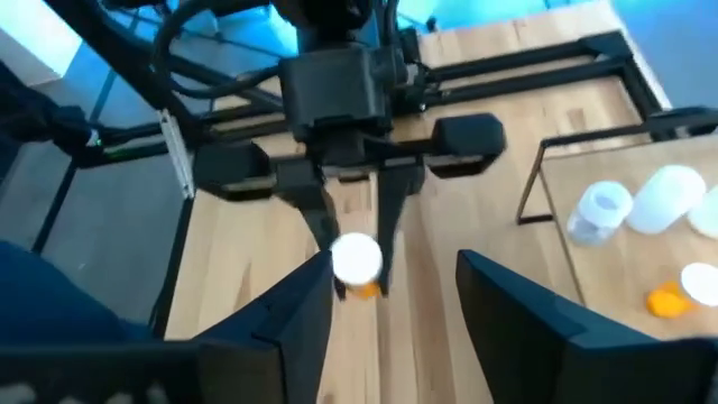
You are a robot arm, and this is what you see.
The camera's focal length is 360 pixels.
For the point at (517, 354) versus the point at (131, 195), the deeper object is the point at (131, 195).
From the viewpoint of this photo, the point at (138, 172) is 185 cm away.
Measured point to point, the point at (131, 195) and the point at (410, 149) are 197 cm apart.
The range from the camera to the point at (204, 204) is 62 cm.
